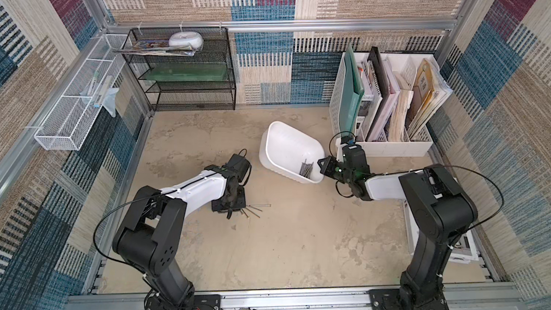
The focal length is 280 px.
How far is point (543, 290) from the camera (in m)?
0.699
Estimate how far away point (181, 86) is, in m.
1.178
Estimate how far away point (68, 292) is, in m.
0.774
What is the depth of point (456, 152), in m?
1.015
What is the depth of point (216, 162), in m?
1.050
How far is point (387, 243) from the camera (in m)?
0.862
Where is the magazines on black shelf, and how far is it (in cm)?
(187, 44), 80.7 cm
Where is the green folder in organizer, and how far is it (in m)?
(352, 89), 0.840 m
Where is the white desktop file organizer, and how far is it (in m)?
(382, 105), 0.869 m
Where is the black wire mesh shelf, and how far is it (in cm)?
(177, 69), 108.9 cm
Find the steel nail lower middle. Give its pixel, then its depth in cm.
(270, 231), 89.4 cm
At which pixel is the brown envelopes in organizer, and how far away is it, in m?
(431, 91), 0.907 m
